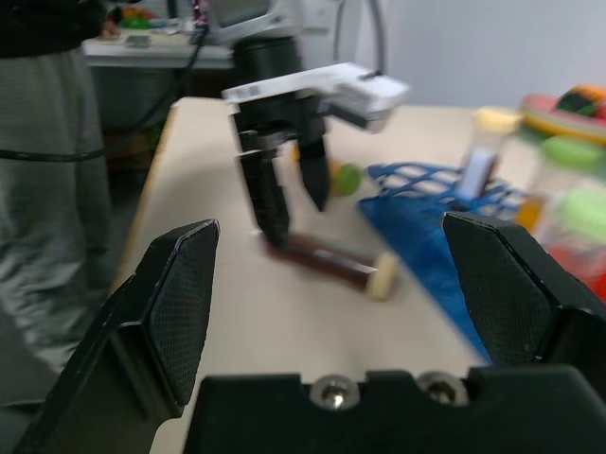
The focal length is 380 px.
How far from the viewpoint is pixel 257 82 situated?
0.221 metres

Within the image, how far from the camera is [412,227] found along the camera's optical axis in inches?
11.65

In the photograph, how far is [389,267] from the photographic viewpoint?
26.8 centimetres

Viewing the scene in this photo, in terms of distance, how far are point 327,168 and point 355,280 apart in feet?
0.293

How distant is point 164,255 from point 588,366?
0.076m

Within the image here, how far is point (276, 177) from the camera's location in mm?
232

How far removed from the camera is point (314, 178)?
0.979ft

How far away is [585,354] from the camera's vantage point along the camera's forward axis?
61 mm

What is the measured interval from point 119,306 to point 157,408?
2.1 centimetres

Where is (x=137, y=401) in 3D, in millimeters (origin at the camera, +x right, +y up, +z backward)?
(-27, -30, -63)

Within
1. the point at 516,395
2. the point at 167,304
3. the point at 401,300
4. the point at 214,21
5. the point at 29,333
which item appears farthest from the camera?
the point at 29,333

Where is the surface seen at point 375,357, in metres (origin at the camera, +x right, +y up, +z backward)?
(0.047, -0.082, -0.233)

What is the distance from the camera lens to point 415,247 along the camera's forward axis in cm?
29.4

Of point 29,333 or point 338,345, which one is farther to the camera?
point 29,333

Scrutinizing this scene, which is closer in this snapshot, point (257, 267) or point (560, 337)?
point (560, 337)

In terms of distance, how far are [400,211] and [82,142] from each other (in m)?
0.683

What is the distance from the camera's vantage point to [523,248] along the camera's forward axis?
0.239 feet

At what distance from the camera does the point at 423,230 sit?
0.282 metres

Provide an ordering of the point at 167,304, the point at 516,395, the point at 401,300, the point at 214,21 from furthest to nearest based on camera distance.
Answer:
the point at 401,300 → the point at 214,21 → the point at 167,304 → the point at 516,395

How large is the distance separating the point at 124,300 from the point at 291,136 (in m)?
0.194

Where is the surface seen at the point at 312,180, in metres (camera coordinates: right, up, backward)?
(0.010, 0.037, -0.299)

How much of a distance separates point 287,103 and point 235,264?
129 mm

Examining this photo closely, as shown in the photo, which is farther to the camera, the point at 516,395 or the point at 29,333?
the point at 29,333
